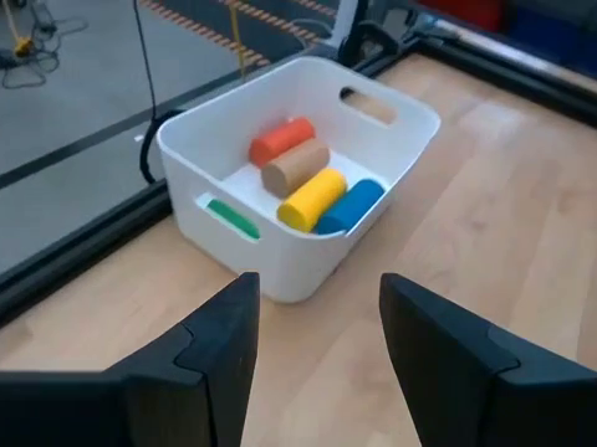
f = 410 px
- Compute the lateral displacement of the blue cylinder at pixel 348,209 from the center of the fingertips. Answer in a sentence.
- The lateral offset of the blue cylinder at pixel 348,209 from the gripper fingertips is 4.0 centimeters right.
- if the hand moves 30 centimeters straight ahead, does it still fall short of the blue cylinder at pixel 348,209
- no
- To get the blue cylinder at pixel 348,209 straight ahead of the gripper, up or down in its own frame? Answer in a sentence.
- For pointing at the blue cylinder at pixel 348,209, the required vertical shift in the gripper's frame is down.
